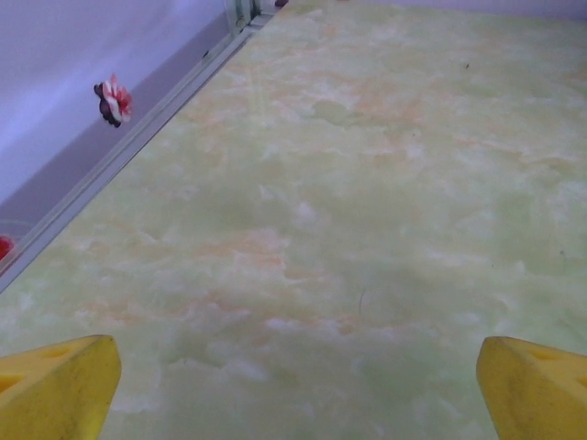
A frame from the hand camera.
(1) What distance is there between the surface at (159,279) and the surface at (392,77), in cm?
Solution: About 24.1 centimeters, straight-line.
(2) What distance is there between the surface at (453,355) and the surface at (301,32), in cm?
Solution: About 33.0 centimeters, straight-line.
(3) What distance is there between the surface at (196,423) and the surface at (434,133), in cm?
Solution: About 22.5 centimeters, straight-line.
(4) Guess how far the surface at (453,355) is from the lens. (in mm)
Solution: Approximately 155 millimeters.
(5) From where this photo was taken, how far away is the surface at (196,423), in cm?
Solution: Close to 14.4 centimeters.
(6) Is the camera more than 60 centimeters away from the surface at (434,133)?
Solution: no
